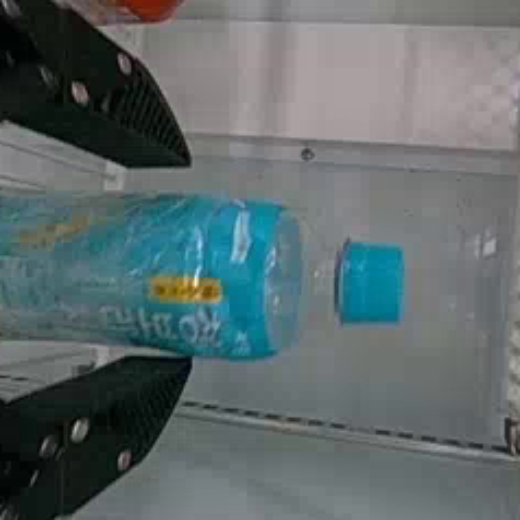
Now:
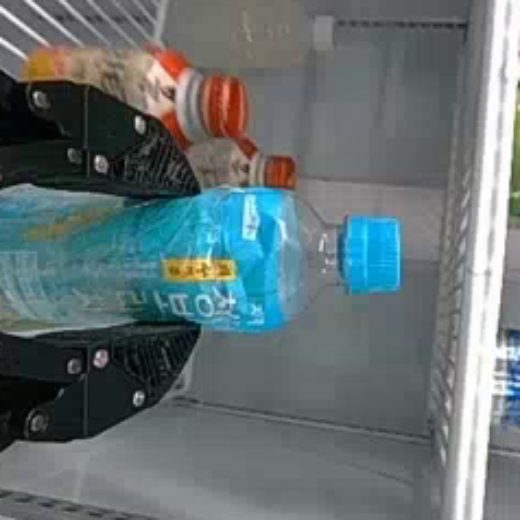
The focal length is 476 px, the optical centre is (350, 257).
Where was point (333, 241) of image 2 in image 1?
moved
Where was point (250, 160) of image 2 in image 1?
out of view
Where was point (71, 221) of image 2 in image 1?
moved
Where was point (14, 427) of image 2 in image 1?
on the gripper
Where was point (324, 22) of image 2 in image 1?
out of view
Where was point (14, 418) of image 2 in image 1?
on the gripper
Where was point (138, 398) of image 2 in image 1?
on the gripper
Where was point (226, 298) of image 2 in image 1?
moved
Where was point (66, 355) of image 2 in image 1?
on the gripper
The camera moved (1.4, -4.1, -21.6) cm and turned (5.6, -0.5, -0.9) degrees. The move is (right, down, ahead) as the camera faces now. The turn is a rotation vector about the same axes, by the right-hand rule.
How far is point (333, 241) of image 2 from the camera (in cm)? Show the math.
In image 1: it moved, so can't triangulate
Estimated depth ≈ 19.7 cm
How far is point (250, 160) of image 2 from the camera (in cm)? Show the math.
In image 1: out of view, so can't triangulate
Estimated depth ≈ 40.0 cm
